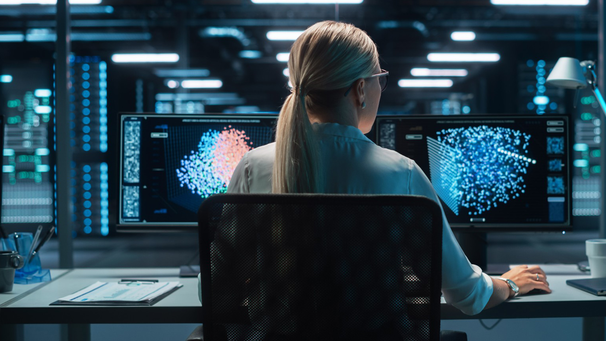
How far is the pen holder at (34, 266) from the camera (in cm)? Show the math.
Edges: (20, 232), (33, 283)
True size ≈ 17.4 cm
Size in the image = √((33 - 20)² + (283 - 232)²) = 53 px
Focal length ≈ 460 px
Depth = focal length × true size / size in the image = 460 × 17.4 / 53 = 151.0 cm
